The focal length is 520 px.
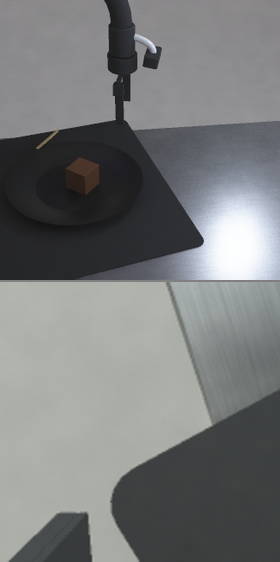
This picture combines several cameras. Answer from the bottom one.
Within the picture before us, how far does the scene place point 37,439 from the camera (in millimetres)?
905

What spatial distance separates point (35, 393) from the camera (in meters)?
0.888

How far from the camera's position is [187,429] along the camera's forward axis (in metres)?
0.834

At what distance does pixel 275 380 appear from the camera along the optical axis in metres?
0.179

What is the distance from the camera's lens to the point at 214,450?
0.621 ft
